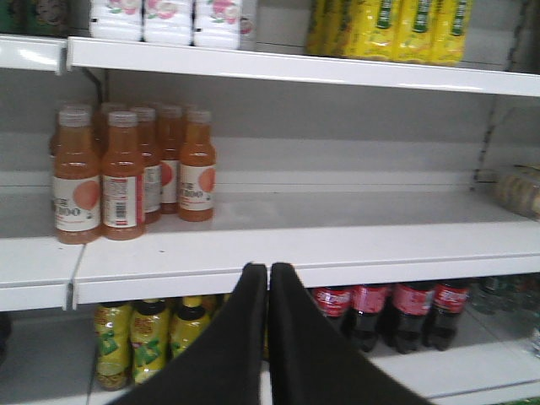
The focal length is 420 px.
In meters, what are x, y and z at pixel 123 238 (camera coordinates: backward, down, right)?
(-0.659, 0.077, -0.228)

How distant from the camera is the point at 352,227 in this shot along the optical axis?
2.625 feet

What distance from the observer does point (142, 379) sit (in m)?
0.685

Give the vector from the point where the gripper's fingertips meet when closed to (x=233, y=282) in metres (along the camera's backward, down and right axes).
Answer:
(-0.447, 0.096, -0.049)

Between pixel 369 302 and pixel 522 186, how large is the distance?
411mm

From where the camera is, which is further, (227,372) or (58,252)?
(58,252)

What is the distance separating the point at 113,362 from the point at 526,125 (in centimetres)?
109.3

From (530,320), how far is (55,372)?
1034 millimetres

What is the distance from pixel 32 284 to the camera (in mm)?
535

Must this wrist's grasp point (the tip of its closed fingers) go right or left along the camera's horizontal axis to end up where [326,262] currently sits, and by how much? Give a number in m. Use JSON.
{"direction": "right", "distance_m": 0.090}

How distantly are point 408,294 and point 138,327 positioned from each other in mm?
529

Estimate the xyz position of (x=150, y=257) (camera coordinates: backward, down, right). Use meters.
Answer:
(-0.620, 0.101, -0.175)

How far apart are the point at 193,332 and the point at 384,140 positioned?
613mm

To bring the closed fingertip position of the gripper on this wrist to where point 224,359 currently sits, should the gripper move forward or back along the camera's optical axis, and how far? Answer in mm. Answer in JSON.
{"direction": "back", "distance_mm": 49}

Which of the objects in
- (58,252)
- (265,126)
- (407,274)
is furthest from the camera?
(265,126)

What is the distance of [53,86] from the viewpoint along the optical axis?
77.7cm

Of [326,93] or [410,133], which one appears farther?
[410,133]

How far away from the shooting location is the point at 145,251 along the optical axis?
635 millimetres

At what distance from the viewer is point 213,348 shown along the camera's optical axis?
75mm

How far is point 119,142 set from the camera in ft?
2.049

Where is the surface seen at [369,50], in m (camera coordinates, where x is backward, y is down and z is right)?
(-0.623, -0.207, 0.150)

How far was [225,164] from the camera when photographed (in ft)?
3.001

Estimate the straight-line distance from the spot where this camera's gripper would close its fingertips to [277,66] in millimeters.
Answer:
424

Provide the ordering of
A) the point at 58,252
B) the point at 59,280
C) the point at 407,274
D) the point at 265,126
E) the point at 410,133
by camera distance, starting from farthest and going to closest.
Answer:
the point at 410,133 > the point at 265,126 > the point at 407,274 > the point at 58,252 > the point at 59,280

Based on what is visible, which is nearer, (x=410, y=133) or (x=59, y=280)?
(x=59, y=280)

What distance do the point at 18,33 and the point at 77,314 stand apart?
23.18 inches

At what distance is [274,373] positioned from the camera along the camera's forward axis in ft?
0.292
